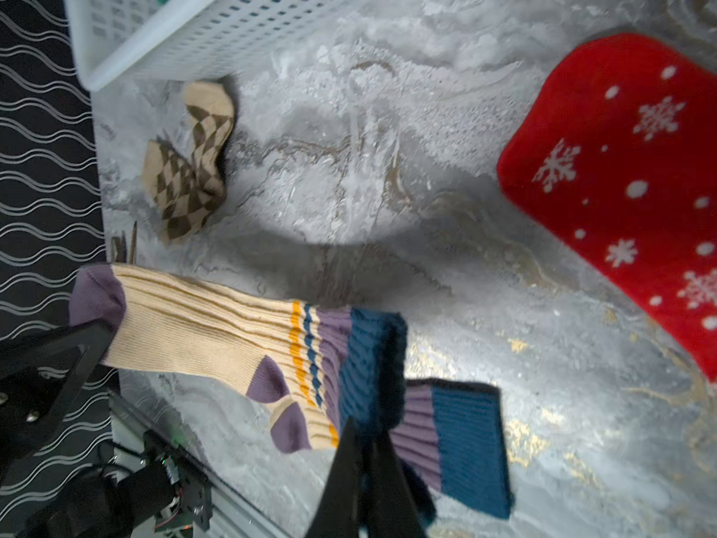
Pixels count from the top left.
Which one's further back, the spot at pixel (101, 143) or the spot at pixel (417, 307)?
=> spot at pixel (101, 143)
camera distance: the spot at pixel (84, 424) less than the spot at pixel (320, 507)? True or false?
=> False.
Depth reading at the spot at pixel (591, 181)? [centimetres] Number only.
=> 14.1
